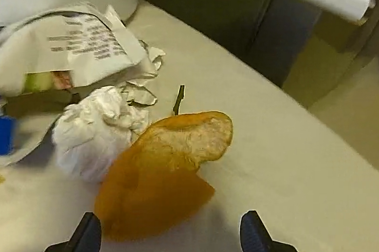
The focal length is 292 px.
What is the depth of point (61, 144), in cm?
13.3
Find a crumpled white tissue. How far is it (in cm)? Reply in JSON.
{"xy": [96, 132], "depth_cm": 13.6}
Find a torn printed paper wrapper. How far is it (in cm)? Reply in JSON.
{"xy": [64, 47], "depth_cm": 13.4}
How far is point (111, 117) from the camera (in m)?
0.143
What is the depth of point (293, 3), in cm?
28.7
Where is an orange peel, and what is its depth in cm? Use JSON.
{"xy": [163, 174], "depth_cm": 13.5}
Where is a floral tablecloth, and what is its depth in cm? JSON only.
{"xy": [272, 165], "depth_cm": 18.4}
